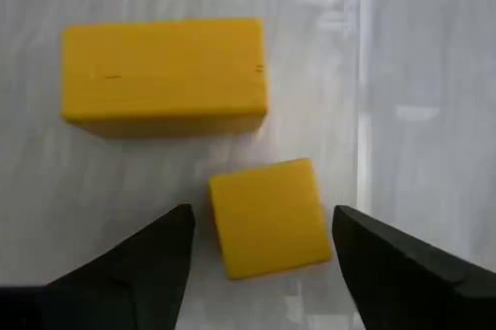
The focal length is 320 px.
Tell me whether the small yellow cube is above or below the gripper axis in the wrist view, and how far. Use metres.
0.014 m up
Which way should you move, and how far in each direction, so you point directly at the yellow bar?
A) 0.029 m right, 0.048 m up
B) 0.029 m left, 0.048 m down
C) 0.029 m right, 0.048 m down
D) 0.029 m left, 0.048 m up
D) 0.029 m left, 0.048 m up
